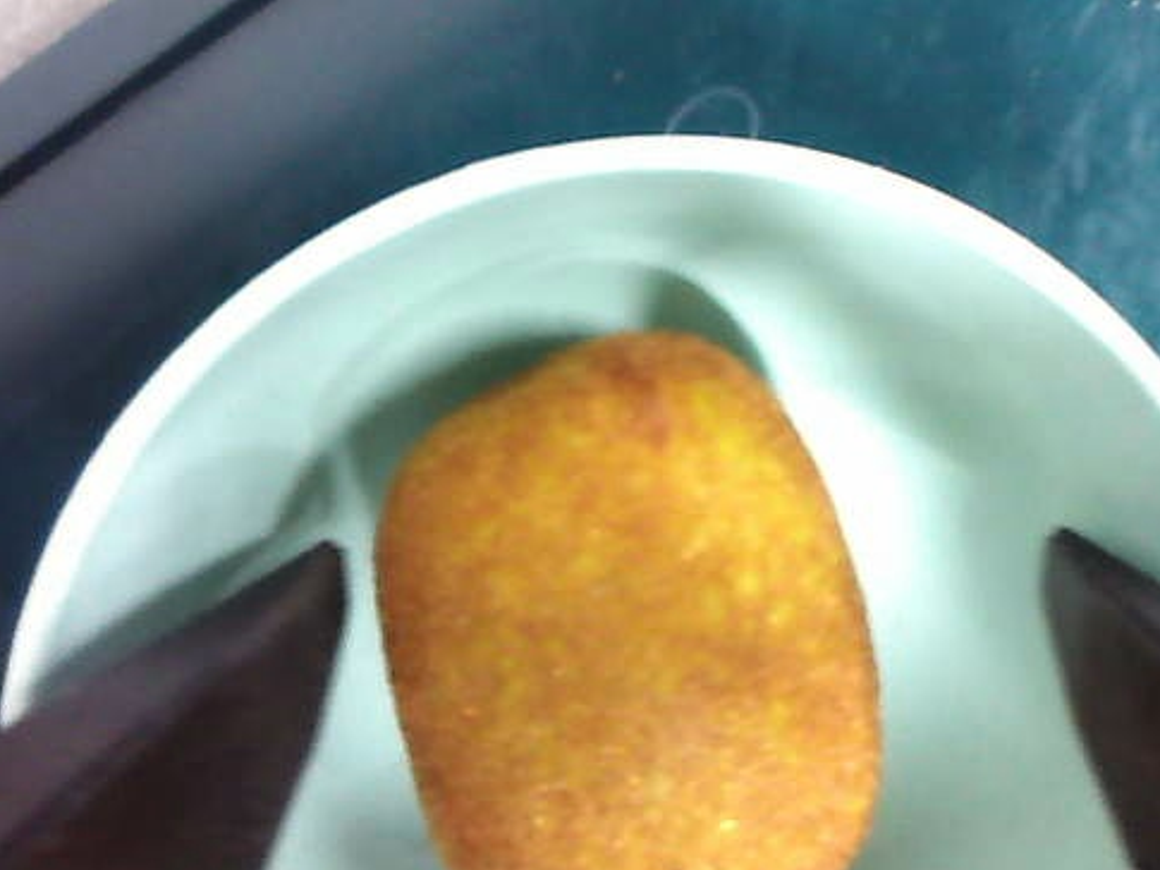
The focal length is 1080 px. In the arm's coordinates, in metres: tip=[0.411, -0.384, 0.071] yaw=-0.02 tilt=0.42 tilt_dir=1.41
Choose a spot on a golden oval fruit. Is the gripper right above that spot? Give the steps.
Golden oval fruit: pixel (630, 608)
Going straight down, the gripper lands at: (708, 565)
Gap right in the picture ≈ -0.009 m
Gap up in the picture ≈ -0.002 m
Picture right, in the arm's axes = (cos(yaw), sin(yaw)) = (cos(-0.02), sin(-0.02)) = (1.000, -0.020)
Picture up, in the arm's axes = (-sin(yaw), cos(yaw)) = (0.020, 1.000)
Move = gap right × picture right + gap up × picture up = -0.009 × (1.000, -0.020) + (-0.002) × (0.020, 1.000) = (-0.009, -0.002) m
New position = tip + move = (0.411, -0.384) + (-0.009, -0.002) = (0.402, -0.386) m
Length of the move = √((-0.009)² + (-0.002)²) = 0.009 m
Lined up (within 0.02 m)? 0.009 < 0.02, so yes
